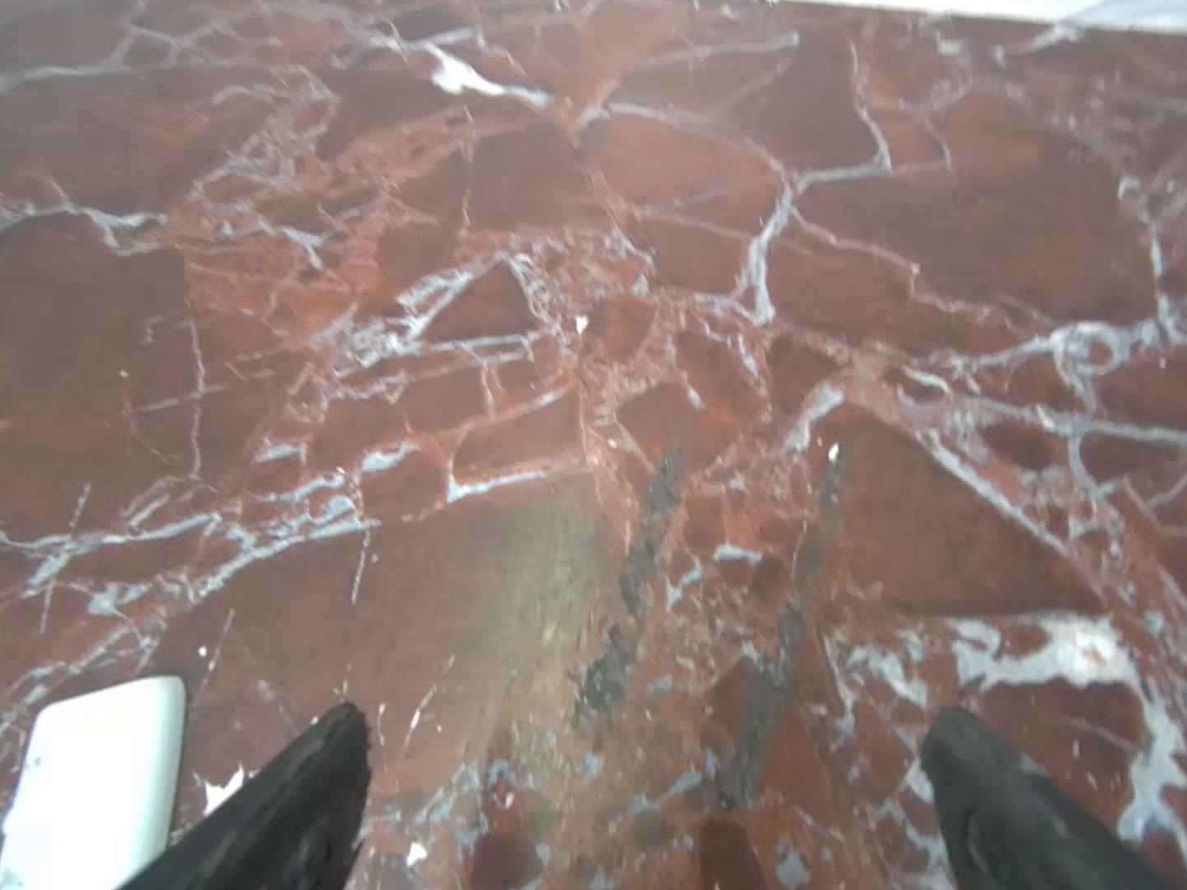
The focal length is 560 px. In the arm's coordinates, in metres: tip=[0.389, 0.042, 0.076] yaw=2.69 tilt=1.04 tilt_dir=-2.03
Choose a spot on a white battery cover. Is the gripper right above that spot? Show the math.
White battery cover: pixel (98, 779)
Going straight down, the gripper lands at: (633, 756)
Offset right in the image ~ -0.136 m
Offset up in the image ~ -0.004 m
Image right, in the arm's axes = (cos(yaw), sin(yaw)) = (cos(2.69), sin(2.69)) = (-0.900, 0.436)
Image up, in the arm's axes = (-sin(yaw), cos(yaw)) = (-0.436, -0.900)
Move = offset right * image right + offset up * image up = -0.136 * (-0.900, 0.436) + (-0.004) * (-0.436, -0.900) = (0.124, -0.056) m
Goal = tip + move = (0.389, 0.042) + (0.124, -0.056) = (0.513, -0.014) m
Length of the move = sqrt(0.124**2 + (-0.056)**2) = 0.136 m
Lined up (within 0.02 m)? 0.136 >= 0.02, so no
